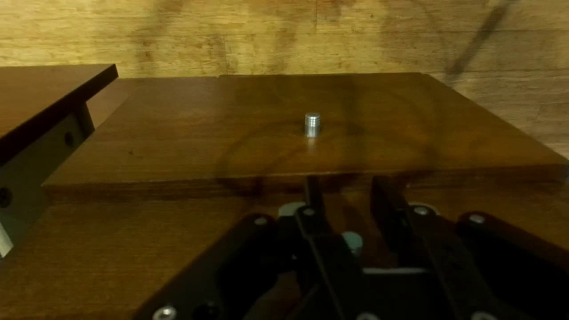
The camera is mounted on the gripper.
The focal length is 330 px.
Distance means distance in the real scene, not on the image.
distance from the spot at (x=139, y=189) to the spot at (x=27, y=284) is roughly 6.9 cm
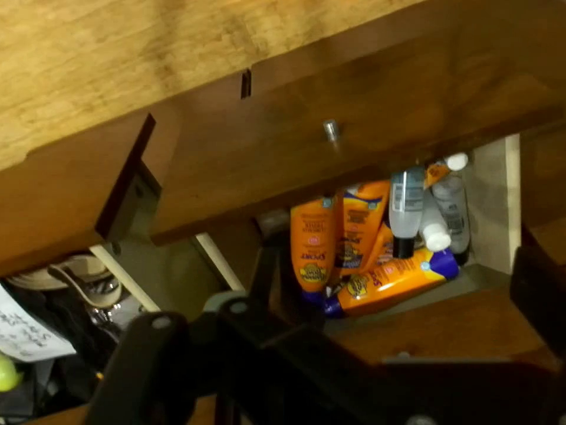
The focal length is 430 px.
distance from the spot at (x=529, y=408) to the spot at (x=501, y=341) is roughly 35.7 cm
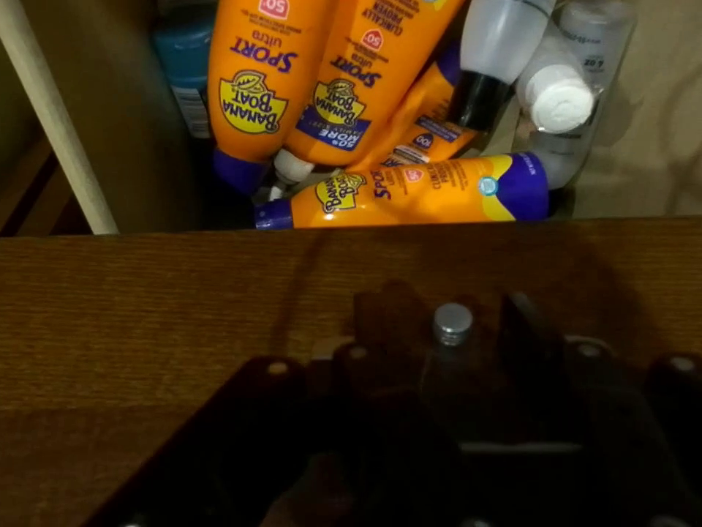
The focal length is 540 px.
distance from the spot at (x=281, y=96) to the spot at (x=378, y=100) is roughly 7.4 cm
